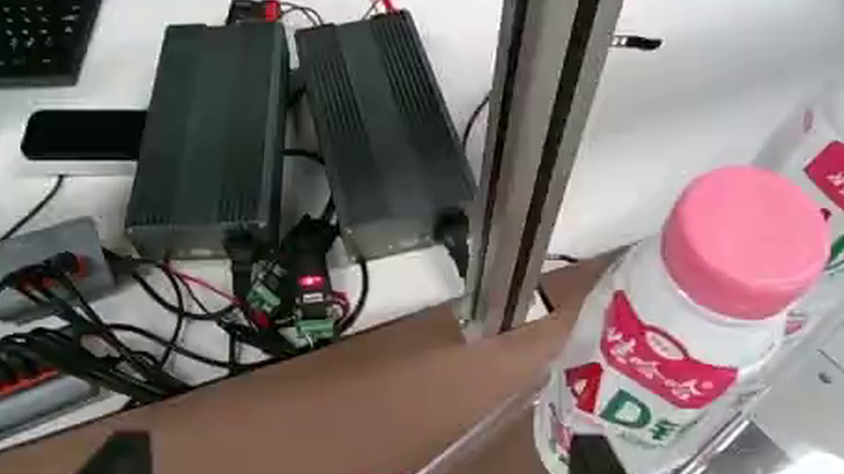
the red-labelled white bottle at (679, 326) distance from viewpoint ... 8in
